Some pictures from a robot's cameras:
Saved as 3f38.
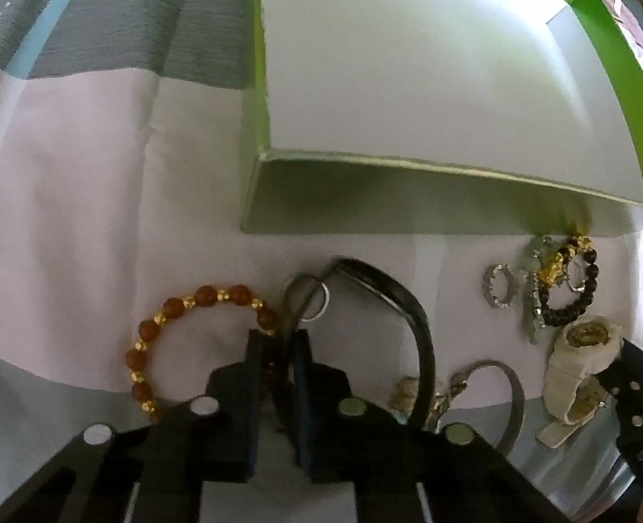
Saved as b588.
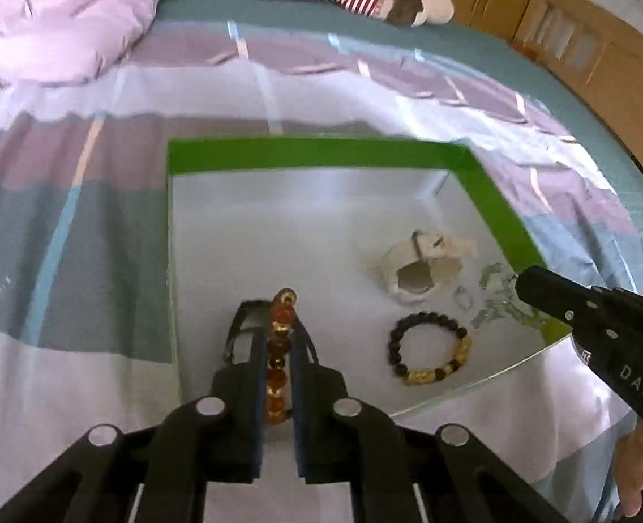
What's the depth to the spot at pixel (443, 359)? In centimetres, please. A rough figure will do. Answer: Approx. 25 cm
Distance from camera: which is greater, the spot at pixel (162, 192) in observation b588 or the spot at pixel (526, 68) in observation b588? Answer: The spot at pixel (526, 68) in observation b588
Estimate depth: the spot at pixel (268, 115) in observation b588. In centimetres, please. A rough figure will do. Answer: Approx. 37 cm
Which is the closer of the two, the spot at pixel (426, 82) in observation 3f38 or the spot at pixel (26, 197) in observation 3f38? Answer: The spot at pixel (26, 197) in observation 3f38
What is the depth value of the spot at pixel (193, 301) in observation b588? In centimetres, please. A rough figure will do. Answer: Approx. 23 cm
